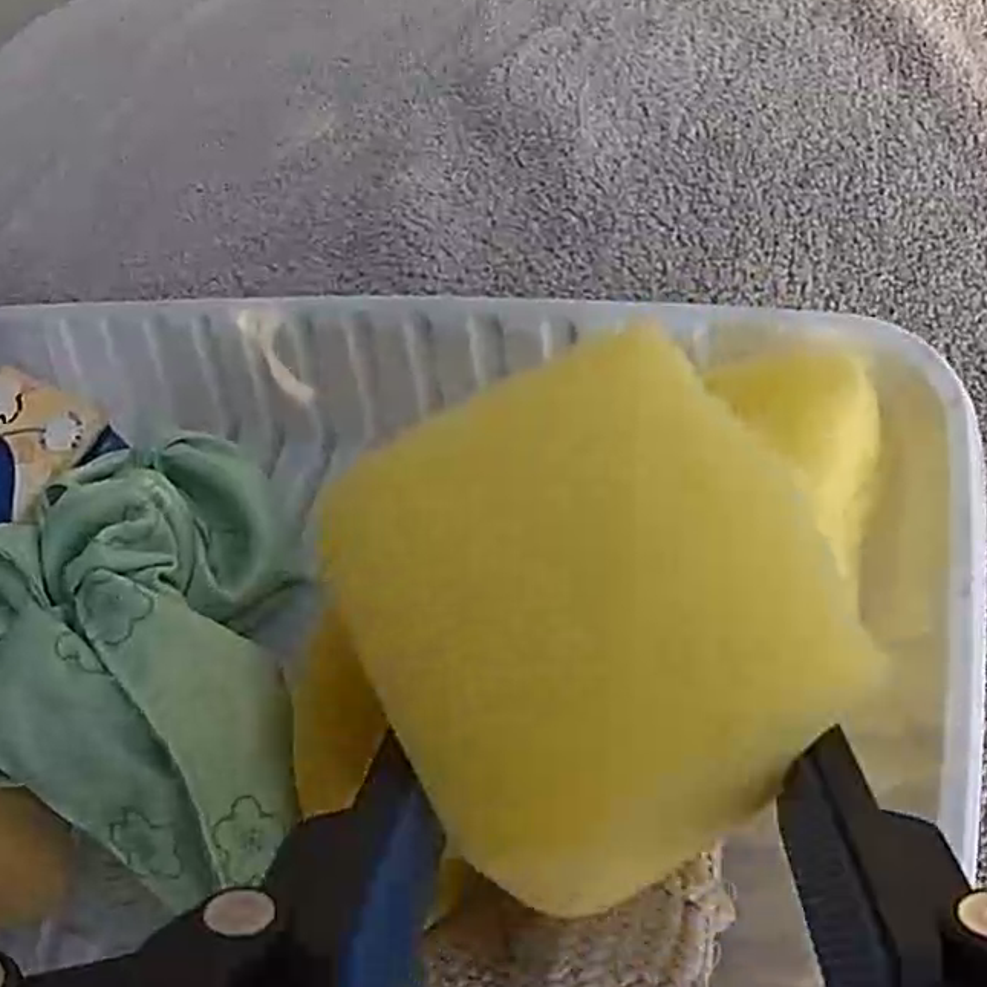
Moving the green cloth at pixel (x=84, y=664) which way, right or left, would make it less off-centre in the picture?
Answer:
Right.
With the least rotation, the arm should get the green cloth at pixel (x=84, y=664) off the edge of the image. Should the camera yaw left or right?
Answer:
Right.
